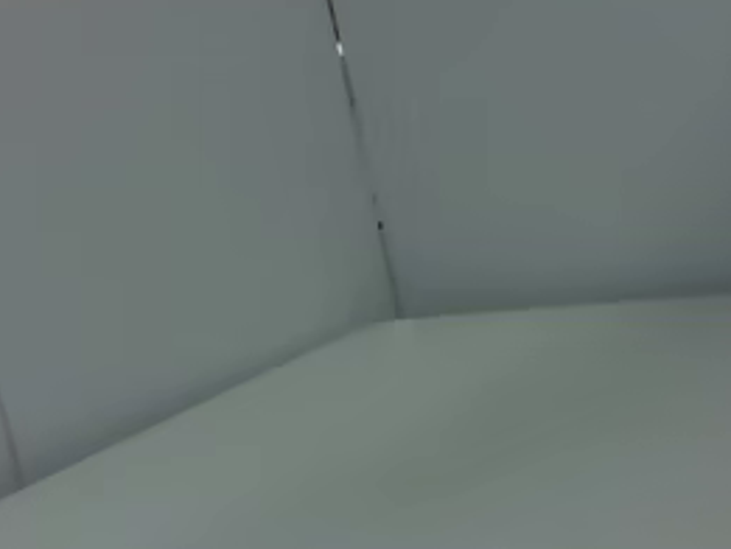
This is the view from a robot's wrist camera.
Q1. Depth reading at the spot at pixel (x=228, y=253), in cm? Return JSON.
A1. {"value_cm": 124.8}

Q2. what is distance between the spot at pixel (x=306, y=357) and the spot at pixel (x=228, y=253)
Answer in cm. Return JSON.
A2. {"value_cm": 10.4}

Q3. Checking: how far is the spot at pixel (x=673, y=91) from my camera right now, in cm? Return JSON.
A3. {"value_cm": 114.1}

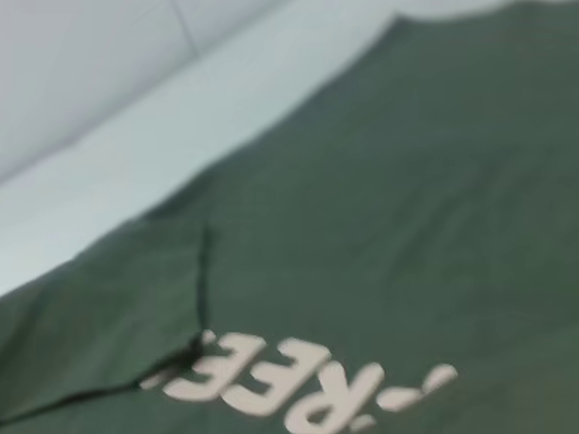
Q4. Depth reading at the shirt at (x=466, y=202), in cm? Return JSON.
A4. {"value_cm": 54.2}

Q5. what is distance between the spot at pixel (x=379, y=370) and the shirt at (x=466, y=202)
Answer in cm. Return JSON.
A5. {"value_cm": 15.7}

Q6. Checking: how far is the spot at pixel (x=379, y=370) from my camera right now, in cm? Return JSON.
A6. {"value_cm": 42.1}

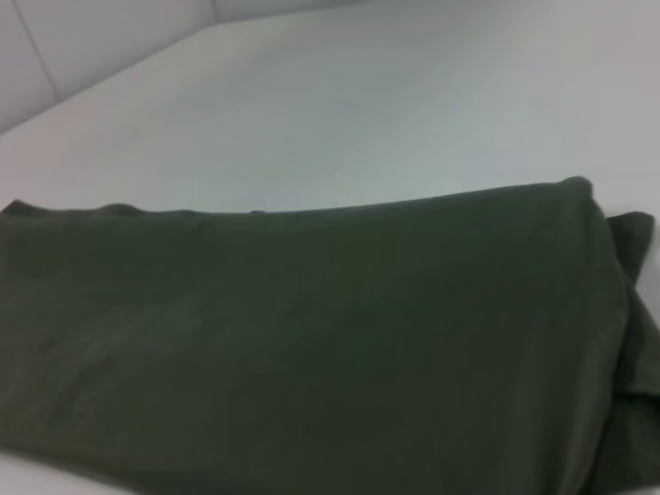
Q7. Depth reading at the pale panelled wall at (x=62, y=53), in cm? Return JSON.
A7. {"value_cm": 98.1}

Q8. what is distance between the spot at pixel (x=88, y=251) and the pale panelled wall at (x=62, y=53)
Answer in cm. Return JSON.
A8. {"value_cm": 64.0}

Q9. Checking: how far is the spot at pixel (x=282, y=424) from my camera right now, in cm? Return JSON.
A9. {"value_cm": 27.5}

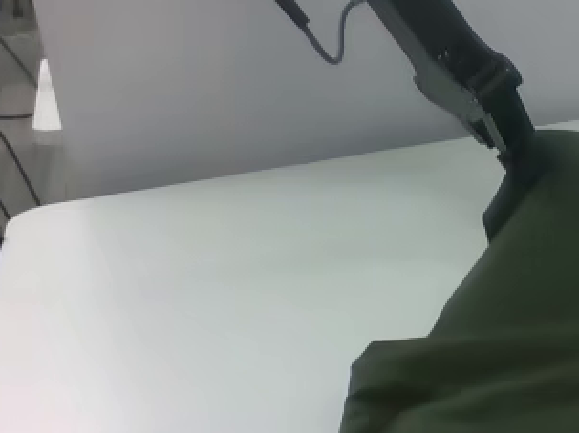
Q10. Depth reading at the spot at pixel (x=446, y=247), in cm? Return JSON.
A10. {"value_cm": 67.6}

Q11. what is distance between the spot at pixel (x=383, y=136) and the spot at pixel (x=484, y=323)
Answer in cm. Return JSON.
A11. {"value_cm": 34.9}

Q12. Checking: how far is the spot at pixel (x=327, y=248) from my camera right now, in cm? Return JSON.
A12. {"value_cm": 70.3}

